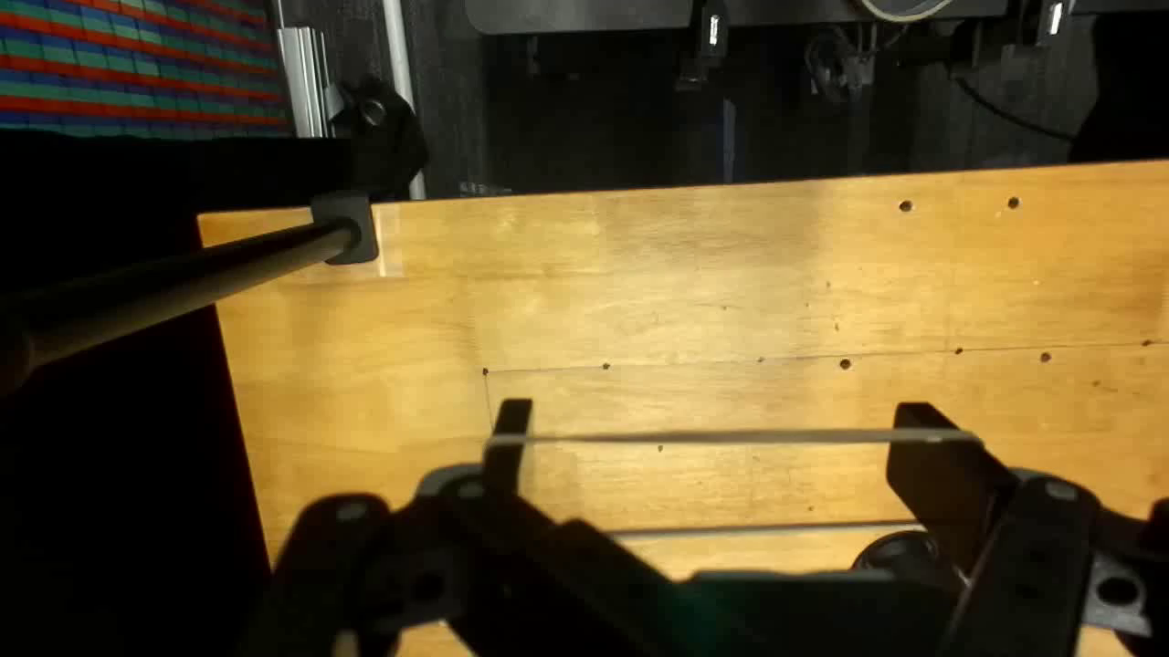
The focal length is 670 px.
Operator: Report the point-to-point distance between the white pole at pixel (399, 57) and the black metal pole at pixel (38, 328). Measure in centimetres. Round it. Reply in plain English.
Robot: Approximately 118 centimetres.
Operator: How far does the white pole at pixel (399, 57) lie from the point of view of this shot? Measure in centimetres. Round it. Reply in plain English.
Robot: Estimated at 129 centimetres.
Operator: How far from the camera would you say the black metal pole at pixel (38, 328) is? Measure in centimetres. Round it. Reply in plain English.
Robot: 25 centimetres, roughly.
